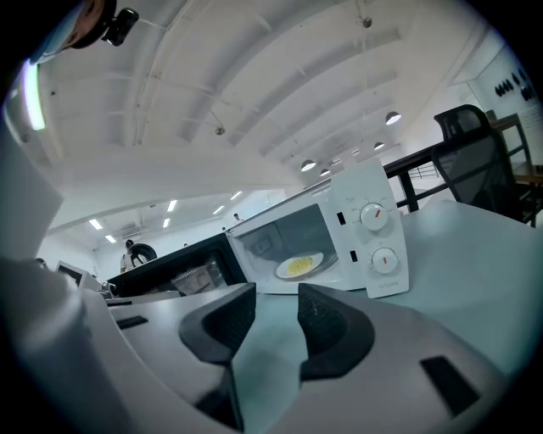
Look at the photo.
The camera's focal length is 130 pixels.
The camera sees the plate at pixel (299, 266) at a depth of 0.38 metres.
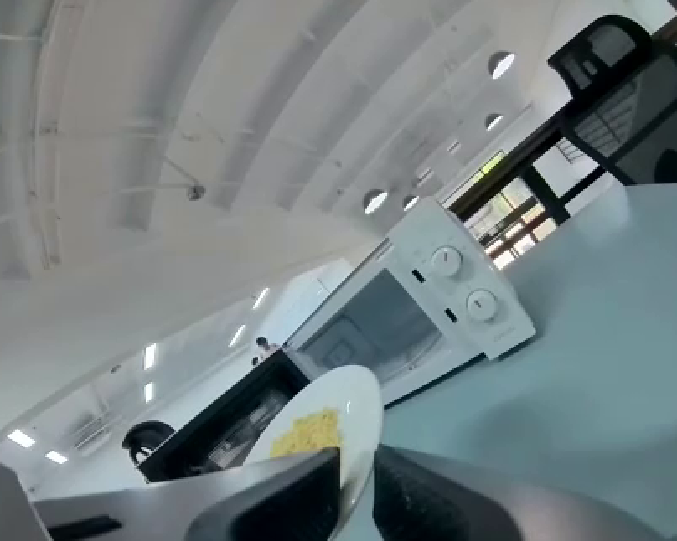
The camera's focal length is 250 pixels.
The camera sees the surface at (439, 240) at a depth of 0.32 metres.
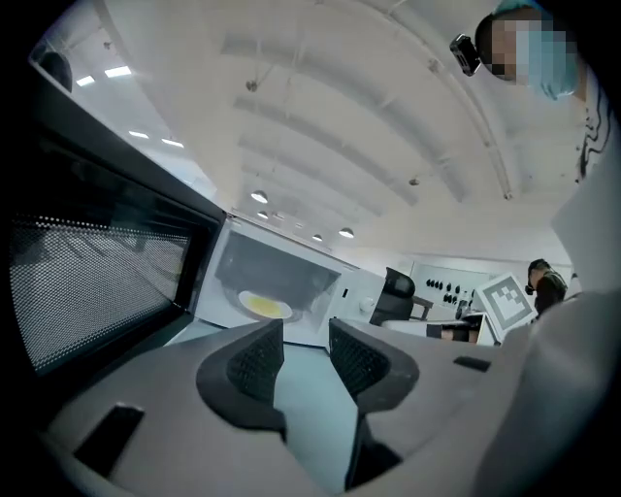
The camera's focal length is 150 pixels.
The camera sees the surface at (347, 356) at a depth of 0.08 metres.
